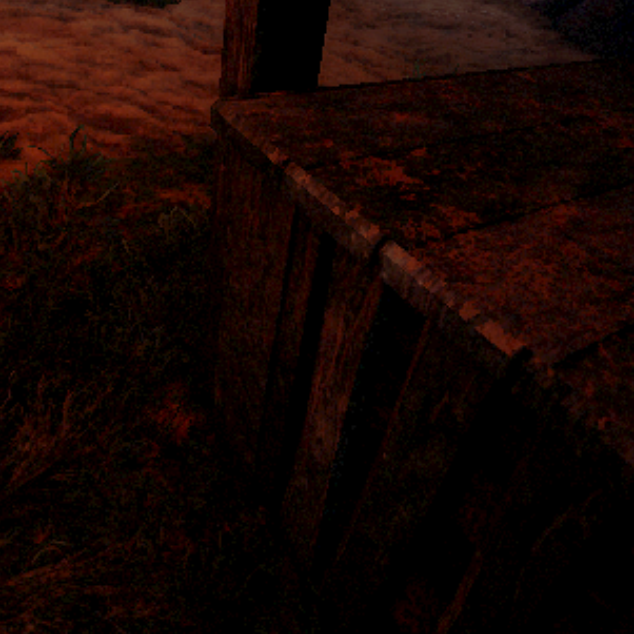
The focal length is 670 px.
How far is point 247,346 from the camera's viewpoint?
5.20ft

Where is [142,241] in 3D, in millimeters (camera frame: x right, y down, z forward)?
(-636, -289, 2514)

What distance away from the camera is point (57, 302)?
2234 millimetres

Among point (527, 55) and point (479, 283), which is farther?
point (527, 55)

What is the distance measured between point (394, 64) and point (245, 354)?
3508 millimetres

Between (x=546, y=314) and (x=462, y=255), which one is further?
(x=462, y=255)

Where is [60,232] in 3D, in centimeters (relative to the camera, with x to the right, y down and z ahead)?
(-92, -31, 248)

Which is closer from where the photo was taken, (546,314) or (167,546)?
(546,314)

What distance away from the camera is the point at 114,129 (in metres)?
3.20

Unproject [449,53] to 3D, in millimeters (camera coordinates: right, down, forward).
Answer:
(1011, -2003, 4920)

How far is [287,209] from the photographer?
1.27 meters

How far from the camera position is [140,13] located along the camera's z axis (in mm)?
4421

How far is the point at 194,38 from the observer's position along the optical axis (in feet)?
13.9

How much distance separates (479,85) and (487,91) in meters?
0.04

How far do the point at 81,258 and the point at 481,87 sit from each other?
1.53m

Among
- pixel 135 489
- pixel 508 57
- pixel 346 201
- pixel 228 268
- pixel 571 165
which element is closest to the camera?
pixel 346 201

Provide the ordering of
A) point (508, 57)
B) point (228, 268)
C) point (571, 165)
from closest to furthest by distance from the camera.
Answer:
1. point (571, 165)
2. point (228, 268)
3. point (508, 57)

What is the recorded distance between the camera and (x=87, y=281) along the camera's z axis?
234cm

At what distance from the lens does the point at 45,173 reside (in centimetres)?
261

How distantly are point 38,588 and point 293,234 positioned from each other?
77 centimetres

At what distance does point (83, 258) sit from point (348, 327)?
59.2 inches

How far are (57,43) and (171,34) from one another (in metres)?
0.73

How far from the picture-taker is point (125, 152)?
9.96 ft
